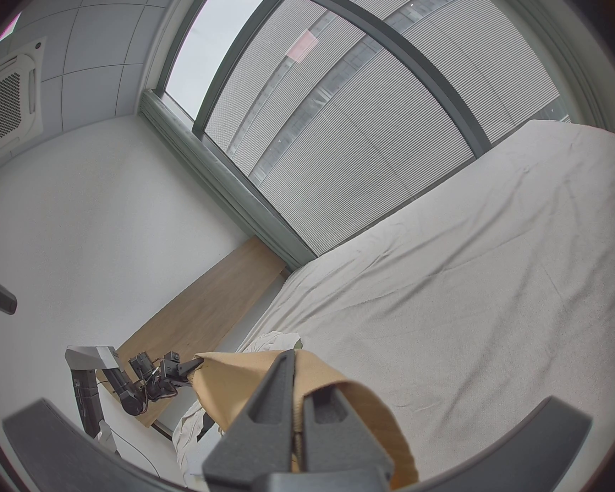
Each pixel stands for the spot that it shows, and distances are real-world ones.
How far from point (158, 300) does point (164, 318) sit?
0.459ft

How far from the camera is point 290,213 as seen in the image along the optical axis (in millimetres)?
1475

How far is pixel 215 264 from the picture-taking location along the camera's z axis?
120.9 centimetres

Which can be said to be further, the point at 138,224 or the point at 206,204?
the point at 206,204

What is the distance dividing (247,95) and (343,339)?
1635mm

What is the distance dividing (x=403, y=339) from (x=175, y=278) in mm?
1269

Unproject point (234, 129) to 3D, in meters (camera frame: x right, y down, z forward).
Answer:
(-0.593, -0.978, 1.310)

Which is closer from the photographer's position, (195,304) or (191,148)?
(195,304)

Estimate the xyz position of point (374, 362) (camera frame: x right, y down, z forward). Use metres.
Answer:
(0.147, 0.246, 0.339)

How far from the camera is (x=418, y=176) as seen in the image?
97.0cm

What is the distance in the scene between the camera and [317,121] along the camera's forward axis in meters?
1.059

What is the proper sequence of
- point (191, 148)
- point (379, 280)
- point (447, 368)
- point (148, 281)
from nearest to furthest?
1. point (447, 368)
2. point (379, 280)
3. point (148, 281)
4. point (191, 148)

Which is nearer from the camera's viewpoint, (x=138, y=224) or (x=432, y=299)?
(x=432, y=299)

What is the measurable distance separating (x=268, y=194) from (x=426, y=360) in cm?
147.0

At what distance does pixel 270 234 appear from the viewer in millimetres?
1458

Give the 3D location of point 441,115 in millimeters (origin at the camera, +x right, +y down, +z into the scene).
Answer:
(748, -721, 762)

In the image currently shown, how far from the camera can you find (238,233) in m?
1.566

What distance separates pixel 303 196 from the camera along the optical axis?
53.47 inches

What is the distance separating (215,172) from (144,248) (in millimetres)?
794

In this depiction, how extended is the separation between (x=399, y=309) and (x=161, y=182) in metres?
1.823

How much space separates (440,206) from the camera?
2.148ft

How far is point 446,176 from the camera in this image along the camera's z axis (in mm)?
894

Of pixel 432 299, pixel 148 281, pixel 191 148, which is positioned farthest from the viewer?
pixel 191 148
